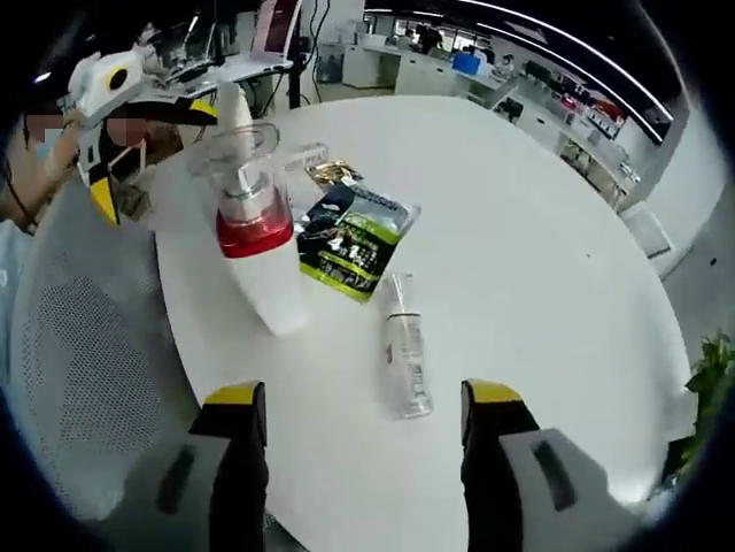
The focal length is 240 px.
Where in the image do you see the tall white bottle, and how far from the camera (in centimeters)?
(233, 104), 7.9 centimeters

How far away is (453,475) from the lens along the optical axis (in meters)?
0.144

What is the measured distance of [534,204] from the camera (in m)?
0.367

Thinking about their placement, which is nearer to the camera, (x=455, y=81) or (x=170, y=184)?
(x=170, y=184)

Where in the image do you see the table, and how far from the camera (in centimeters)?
(517,207), 34.8 centimeters

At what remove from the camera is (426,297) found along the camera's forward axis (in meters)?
0.235

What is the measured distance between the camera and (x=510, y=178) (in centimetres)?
40.2

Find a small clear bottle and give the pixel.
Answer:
(405,345)

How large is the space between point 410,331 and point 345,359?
6.0 centimetres

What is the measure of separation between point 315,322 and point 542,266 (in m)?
0.313

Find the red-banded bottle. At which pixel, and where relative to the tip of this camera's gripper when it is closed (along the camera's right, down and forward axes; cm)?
(255, 229), offset (-6.0, -7.6, -3.0)

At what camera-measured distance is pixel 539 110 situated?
1385 millimetres

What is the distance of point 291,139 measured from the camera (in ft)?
1.265

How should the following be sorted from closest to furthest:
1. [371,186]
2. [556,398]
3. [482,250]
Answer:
[556,398] < [482,250] < [371,186]

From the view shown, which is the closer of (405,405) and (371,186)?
(405,405)

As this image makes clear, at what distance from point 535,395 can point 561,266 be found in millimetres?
215

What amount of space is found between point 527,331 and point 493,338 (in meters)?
0.053

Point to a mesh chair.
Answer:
(80, 345)

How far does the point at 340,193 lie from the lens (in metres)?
0.302

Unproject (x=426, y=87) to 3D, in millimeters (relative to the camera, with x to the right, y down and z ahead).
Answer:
(663, -2023, 1964)

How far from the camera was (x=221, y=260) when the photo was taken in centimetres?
23.4

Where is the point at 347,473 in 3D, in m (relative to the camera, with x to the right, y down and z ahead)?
(-0.014, 0.154, 0.143)
